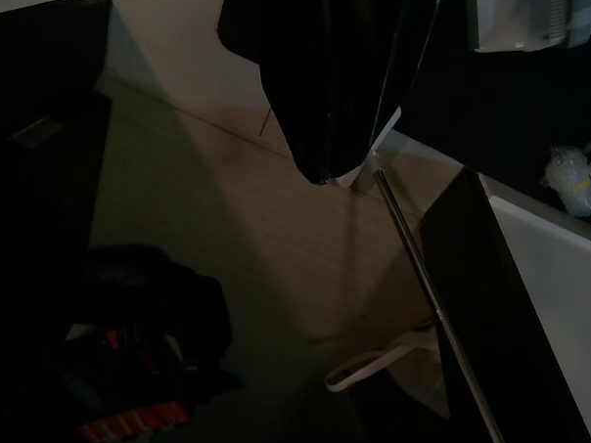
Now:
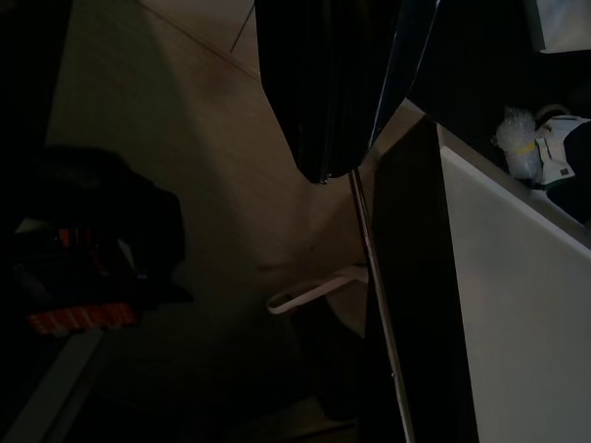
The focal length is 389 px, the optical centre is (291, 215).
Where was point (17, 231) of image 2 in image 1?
[67, 338]
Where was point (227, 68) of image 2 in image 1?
[257, 151]
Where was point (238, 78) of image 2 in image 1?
[269, 159]
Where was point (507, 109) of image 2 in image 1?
[553, 148]
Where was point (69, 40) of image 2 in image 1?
[108, 148]
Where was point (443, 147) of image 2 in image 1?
[491, 196]
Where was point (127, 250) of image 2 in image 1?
[175, 344]
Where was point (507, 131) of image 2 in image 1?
[557, 171]
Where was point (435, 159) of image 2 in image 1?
[486, 210]
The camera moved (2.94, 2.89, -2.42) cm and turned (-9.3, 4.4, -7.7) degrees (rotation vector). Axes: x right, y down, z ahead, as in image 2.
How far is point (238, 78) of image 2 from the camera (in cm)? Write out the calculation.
In image 1: (269, 159)
Lens distortion: small
With the camera's turn undone = (269, 159) rotated by (9.3, -4.4, 7.7) degrees = (250, 87)
Parallax in x = 250 - 238 = 12 px
Pixels from centre = 250 - 291 = -41 px
Depth = (focal length * move right - pixels from centre * move ahead) / parallax = (389 * 2.94 - (-41) * (-2.42)) / 12 = (1143.66 - 99.22) / 12 = 1044.44 / 12 = 87.0 cm
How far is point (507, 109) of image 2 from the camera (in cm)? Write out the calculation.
In image 1: (553, 148)
Lens distortion: small
With the camera's turn undone = (553, 148) rotated by (9.3, -4.4, 7.7) degrees = (530, 120)
Parallax in x = 530 - 507 = 23 px
Pixels from centre = 530 - 291 = 239 px
Depth = (focal length * move right - pixels from centre * move ahead) / parallax = (389 * 2.94 - 239 * (-2.42)) / 23 = (1143.66 - (-578.38)) / 23 = 1722.04 / 23 = 74.9 cm
